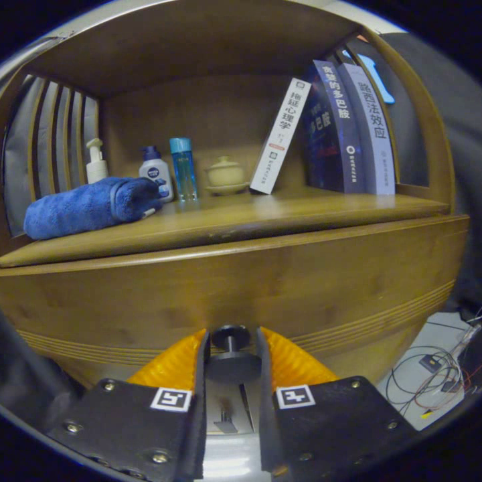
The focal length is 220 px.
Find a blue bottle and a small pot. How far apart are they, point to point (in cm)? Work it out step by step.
Blue bottle: at (179, 142), depth: about 34.7 cm
Small pot: at (224, 173), depth: about 36.0 cm
Offset in the image plane: about 10.8 cm
Depth offset = 36.0 - 34.7 = 1.3 cm
Straight-line distance = sqrt(offset in the image plane^2 + depth offset^2) = sqrt(10.8^2 + 1.3^2) = 10.9 cm
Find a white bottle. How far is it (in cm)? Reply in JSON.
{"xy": [152, 169], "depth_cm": 37.7}
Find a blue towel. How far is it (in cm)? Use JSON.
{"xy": [105, 203], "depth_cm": 19.3}
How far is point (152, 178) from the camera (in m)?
0.383
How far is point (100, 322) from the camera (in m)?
0.142
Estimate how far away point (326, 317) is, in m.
0.157
